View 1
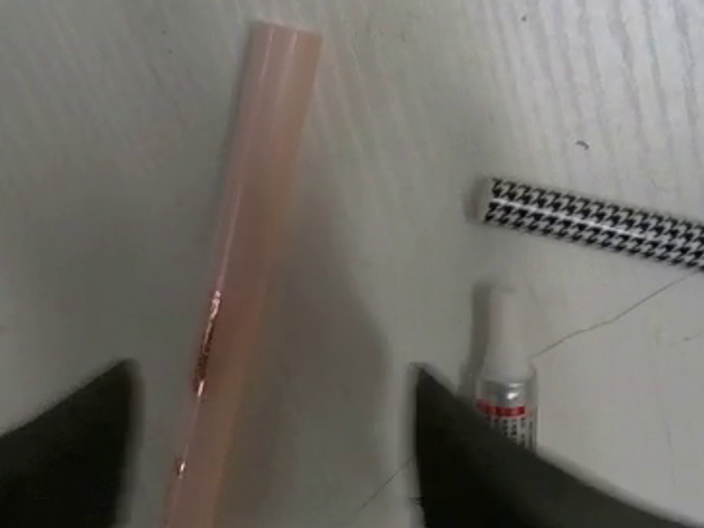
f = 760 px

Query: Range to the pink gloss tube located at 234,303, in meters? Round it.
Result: 0.16 metres.
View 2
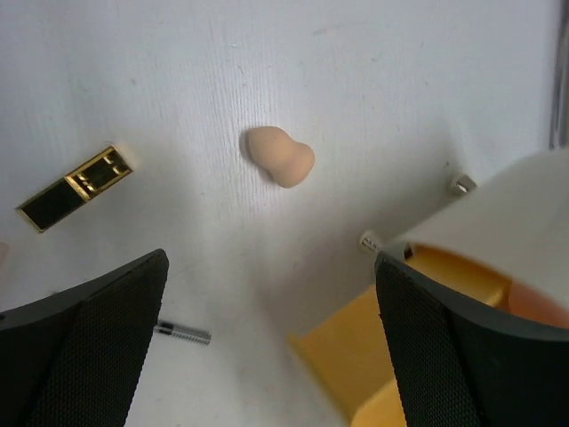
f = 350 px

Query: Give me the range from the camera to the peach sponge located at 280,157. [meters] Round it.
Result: 0.29 metres.
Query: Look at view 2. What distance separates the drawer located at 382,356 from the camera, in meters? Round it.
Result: 0.19 metres.
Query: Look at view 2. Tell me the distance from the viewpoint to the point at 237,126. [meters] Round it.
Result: 0.29 metres.
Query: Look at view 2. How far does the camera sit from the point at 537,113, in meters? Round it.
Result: 0.41 metres.
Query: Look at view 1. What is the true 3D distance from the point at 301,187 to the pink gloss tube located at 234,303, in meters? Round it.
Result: 0.03 metres.
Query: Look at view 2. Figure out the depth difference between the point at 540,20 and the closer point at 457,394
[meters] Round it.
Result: 0.31 metres.
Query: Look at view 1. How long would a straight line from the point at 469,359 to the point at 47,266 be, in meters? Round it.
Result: 0.09 metres.
